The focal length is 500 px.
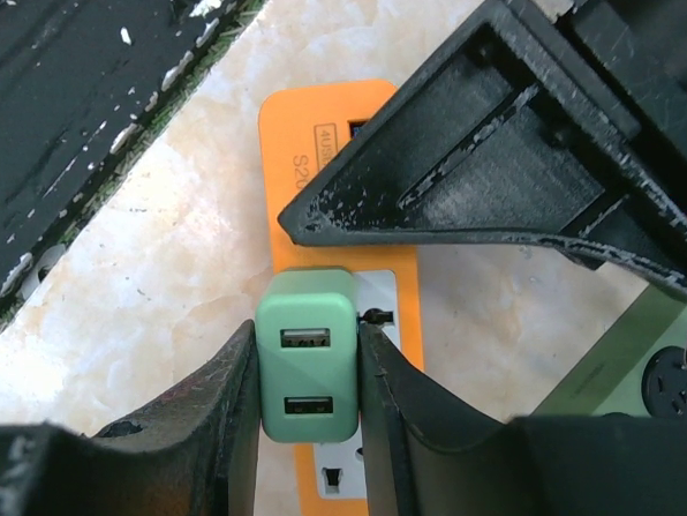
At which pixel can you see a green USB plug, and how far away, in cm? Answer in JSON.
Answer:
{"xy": [307, 371], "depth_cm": 12.5}

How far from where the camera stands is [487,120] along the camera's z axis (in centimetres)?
13.2

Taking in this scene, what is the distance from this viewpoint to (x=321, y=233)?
0.463ft

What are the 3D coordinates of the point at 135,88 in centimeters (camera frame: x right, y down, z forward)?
(-8.0, -6.5, 18.9)

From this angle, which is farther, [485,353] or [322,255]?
[485,353]

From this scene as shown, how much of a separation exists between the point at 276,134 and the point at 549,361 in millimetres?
179

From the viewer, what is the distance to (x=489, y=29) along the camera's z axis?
12.0cm

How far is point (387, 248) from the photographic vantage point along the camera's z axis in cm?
16.1

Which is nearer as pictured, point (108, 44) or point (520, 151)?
point (520, 151)

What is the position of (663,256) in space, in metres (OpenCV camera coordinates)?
(0.085, 0.000, 0.135)

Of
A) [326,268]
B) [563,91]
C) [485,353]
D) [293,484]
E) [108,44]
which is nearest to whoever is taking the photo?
[563,91]

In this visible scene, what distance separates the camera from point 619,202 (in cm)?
13.1

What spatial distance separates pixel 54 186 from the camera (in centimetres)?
18.0

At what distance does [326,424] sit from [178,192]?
114 mm

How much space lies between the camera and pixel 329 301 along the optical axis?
0.125 m

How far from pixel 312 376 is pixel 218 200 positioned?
101 millimetres

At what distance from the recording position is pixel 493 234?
0.448 ft

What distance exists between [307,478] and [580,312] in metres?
0.167
